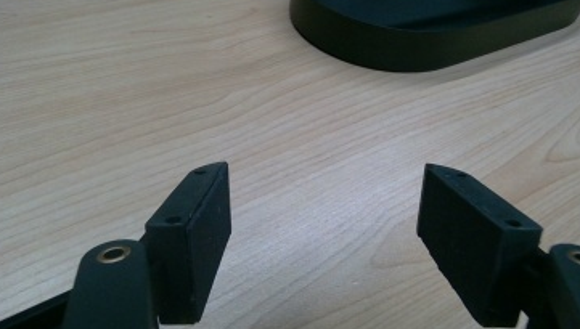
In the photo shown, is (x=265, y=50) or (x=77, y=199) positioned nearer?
(x=77, y=199)

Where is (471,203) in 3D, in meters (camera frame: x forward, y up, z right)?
(0.078, -0.009, 0.041)

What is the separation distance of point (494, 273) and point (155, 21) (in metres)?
0.277

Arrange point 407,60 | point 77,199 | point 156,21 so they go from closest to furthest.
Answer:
1. point 77,199
2. point 407,60
3. point 156,21

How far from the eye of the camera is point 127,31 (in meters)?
0.255

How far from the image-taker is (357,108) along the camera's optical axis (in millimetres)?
214

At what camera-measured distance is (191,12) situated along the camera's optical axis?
0.280 metres

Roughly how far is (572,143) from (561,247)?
0.184 meters

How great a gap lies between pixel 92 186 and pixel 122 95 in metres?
0.068

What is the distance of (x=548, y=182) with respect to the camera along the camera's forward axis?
184 mm

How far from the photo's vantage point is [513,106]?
0.738 feet

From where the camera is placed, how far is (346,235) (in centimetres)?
15.6

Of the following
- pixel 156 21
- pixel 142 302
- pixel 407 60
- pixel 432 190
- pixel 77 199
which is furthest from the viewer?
pixel 156 21

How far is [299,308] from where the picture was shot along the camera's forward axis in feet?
0.441

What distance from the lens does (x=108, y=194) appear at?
0.163 m

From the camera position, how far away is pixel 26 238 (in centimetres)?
14.6

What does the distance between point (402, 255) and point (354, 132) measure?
7.7cm

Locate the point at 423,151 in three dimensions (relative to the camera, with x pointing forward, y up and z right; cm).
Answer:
(19.4, 0.7, 7.4)

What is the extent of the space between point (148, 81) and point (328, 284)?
0.165 m

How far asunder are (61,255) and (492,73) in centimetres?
28.2

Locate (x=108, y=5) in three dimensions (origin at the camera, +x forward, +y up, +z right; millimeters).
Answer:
(278, 126, -144)

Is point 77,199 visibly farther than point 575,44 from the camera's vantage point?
No

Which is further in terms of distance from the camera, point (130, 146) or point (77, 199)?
point (130, 146)
